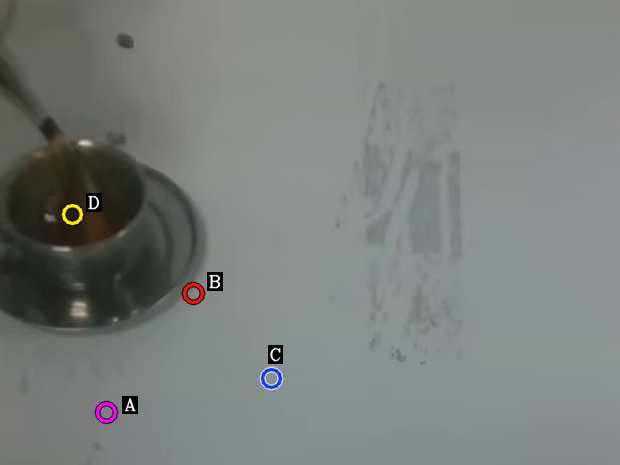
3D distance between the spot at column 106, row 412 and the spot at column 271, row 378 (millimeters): 66
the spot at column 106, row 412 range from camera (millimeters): 409
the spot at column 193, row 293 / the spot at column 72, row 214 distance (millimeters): 59
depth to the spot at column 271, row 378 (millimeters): 425
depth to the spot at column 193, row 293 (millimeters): 450
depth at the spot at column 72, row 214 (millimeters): 436
